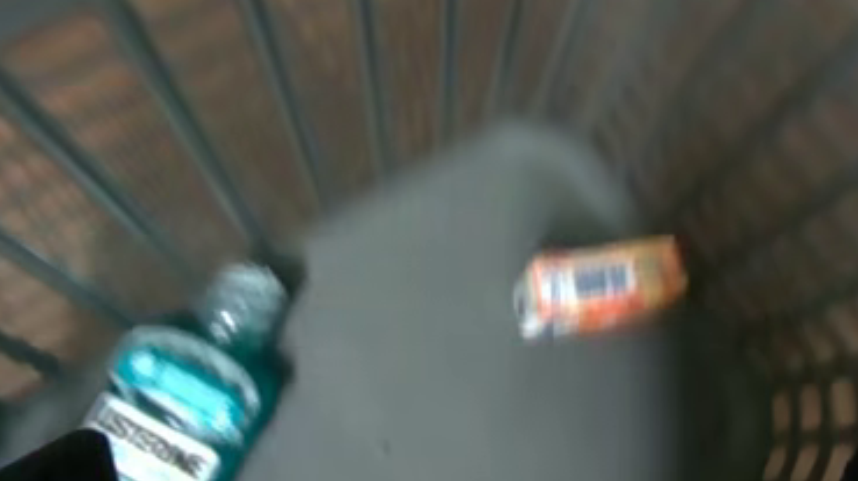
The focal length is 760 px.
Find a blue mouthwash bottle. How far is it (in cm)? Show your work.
Position in the image: (180, 414)
Edge pixels: (99, 400), (235, 472)
Size in the image = √((235 − 99)² + (472 − 400)²) = 154 px
Actual size ≈ 6.8 cm
Depth = focal length × actual size ÷ size in the image = 760 × 6.8 ÷ 154 = 33.6 cm
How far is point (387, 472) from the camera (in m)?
0.37
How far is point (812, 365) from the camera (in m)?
0.34
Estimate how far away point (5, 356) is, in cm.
32.0
